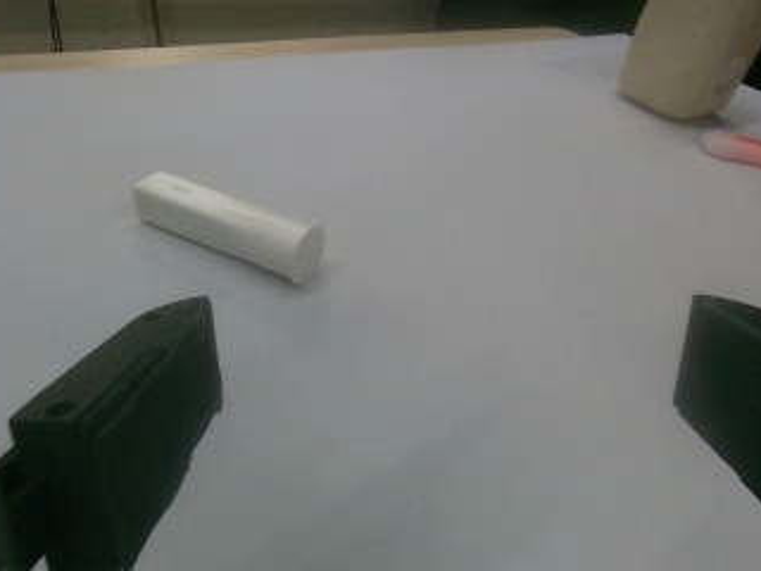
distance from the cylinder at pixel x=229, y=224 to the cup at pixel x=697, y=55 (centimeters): 39.1
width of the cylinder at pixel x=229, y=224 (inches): 0.9
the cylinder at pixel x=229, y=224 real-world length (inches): 3.6
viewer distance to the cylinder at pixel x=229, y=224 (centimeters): 21.8
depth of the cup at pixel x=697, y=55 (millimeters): 402
